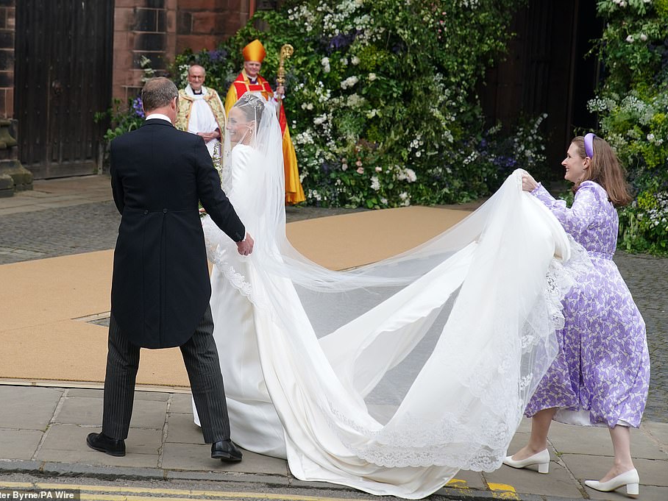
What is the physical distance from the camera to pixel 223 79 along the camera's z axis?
46.1ft

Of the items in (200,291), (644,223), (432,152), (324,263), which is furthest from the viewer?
(432,152)

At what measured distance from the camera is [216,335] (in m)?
5.18

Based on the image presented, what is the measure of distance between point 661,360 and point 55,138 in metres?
10.7

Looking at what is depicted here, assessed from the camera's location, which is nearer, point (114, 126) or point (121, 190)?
point (121, 190)

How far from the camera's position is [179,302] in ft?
15.3

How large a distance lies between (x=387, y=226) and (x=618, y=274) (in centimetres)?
708

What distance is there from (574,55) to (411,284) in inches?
558

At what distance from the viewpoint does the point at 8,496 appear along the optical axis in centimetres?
425

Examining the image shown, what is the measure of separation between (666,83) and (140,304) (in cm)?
858

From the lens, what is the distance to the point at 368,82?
43.8 ft

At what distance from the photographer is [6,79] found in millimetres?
13321

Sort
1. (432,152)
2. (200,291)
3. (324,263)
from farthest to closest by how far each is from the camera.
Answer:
(432,152), (324,263), (200,291)

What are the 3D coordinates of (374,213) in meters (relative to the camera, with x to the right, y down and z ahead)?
(0.53, -0.48, 12.81)

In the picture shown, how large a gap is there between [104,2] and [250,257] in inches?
455

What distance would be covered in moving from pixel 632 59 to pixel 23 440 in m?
8.97

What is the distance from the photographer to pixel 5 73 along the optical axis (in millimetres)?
13290

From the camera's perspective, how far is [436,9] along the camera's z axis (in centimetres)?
1343

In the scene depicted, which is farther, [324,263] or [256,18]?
[256,18]

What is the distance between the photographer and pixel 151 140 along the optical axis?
4.61 meters

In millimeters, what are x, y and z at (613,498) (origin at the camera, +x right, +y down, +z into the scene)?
(1340, 1187, 4745)

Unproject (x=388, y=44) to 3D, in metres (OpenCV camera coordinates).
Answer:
(0.74, -2.80, 13.44)

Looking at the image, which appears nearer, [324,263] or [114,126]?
[324,263]
